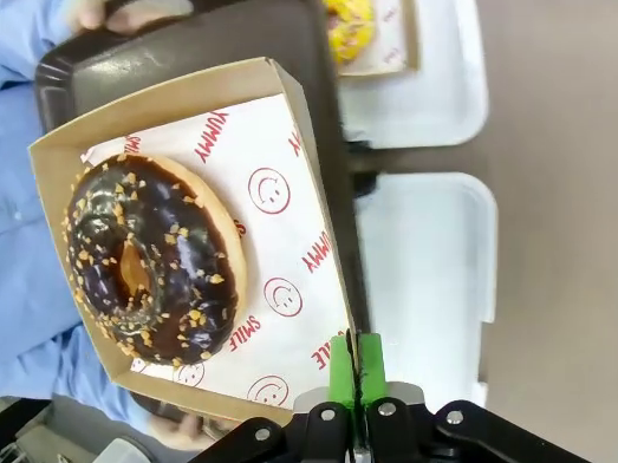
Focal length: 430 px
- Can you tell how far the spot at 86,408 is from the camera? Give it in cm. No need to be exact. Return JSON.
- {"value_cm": 289}
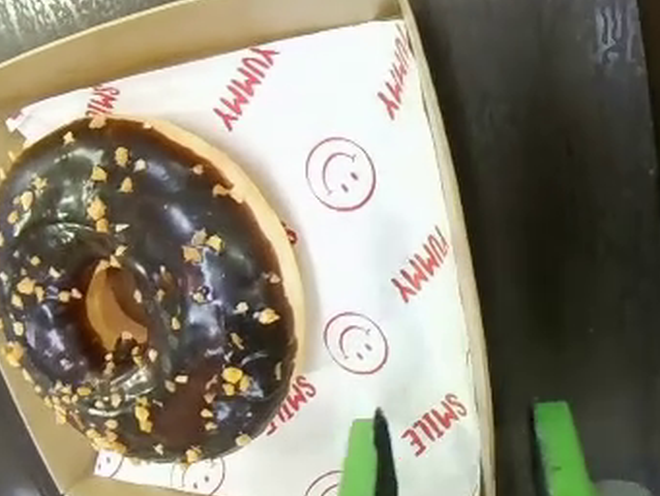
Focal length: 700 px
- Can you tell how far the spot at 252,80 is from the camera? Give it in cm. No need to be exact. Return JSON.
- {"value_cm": 14}
